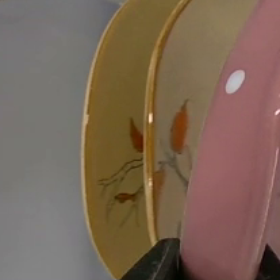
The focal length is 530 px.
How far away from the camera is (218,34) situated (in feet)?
0.93

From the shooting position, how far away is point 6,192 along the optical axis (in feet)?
1.31

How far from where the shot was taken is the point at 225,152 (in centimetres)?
11.8

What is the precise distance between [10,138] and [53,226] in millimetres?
86

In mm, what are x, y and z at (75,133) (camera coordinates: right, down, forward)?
(-53, -5, 464)

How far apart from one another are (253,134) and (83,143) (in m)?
0.15

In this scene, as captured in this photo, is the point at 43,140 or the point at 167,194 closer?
the point at 167,194

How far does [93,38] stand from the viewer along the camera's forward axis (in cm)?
47.8

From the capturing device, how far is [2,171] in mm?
396

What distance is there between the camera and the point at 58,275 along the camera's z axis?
0.45 metres

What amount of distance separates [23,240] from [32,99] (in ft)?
0.35

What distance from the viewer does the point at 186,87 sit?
0.27 m

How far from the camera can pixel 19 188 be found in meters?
0.41

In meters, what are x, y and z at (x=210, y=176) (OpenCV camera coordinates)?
(0.016, 0.008, 0.120)

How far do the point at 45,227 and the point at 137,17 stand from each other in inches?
8.67

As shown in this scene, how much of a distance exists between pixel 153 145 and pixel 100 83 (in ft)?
0.13

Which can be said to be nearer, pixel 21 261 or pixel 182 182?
pixel 182 182

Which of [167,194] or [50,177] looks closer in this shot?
[167,194]

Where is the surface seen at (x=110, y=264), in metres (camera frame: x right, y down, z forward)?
(-0.015, 0.064, 0.274)

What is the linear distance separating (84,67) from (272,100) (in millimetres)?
367

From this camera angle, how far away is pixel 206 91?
279mm
